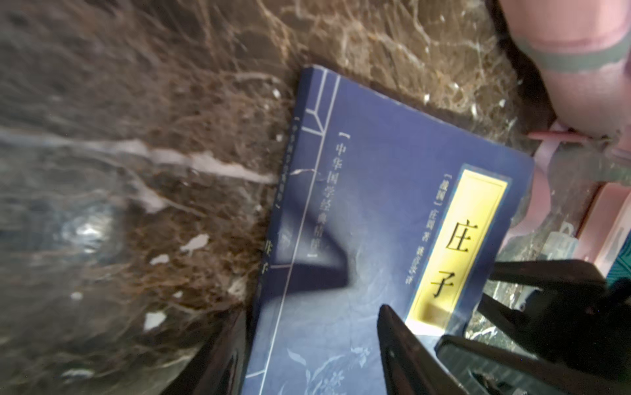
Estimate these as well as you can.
**Please determine how far apart the point at (173, 151) and the point at (536, 189) are.
[A] 6.4 centimetres
[B] 48.6 centimetres
[C] 12.5 centimetres
[D] 24.7 centimetres**
D

**Please determine how far apart the point at (502, 175) and the point at (206, 372) are.
[A] 15.1 centimetres
[B] 9.2 centimetres
[C] 24.7 centimetres**
A

**Please determine how far apart the point at (208, 21) and the point at (461, 92) are.
[A] 18.0 centimetres
[B] 26.1 centimetres
[C] 12.5 centimetres**
C

**Quick one: depth of the point at (208, 21)?
[A] 6.3 centimetres
[B] 3.4 centimetres
[C] 1.8 centimetres
[D] 11.8 centimetres**
A

